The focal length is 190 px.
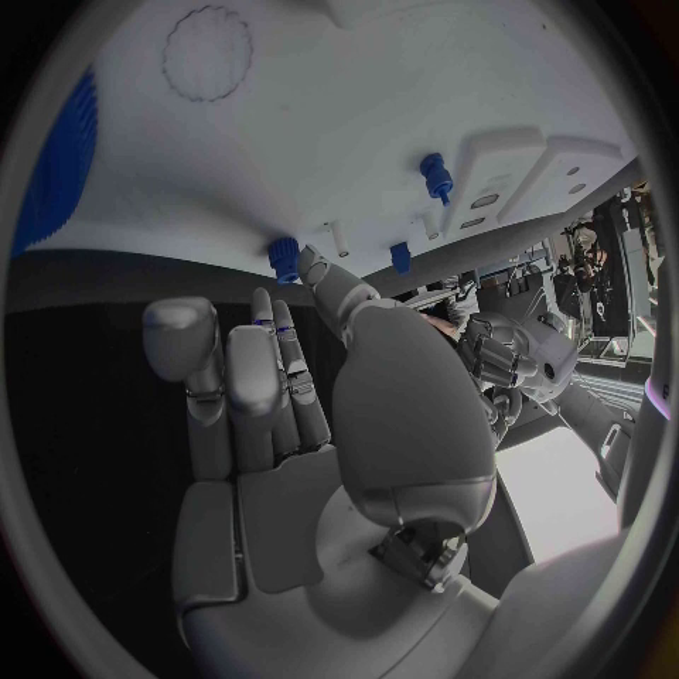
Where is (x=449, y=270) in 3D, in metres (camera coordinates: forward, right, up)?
(0.401, 0.277, 0.133)

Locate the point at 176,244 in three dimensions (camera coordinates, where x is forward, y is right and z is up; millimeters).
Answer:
(76, -85, 41)

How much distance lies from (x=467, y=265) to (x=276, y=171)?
48.3 centimetres

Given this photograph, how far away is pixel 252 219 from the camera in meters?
0.088

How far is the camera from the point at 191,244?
0.271 feet

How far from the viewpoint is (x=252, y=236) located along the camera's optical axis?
0.102 m

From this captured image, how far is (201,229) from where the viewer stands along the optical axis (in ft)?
0.255

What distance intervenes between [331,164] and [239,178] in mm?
40

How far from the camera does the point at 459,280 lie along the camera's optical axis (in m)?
1.359

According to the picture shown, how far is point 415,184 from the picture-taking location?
9.4 cm

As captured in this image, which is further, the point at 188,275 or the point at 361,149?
the point at 188,275

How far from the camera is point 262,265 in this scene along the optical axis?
0.140 metres

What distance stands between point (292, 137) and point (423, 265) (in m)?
0.317

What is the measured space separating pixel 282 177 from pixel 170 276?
10.7 cm

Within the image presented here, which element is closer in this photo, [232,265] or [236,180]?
[236,180]

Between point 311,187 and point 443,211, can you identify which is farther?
point 443,211

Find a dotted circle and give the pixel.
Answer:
(207, 53)

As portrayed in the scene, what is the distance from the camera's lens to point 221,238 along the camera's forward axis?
91 millimetres
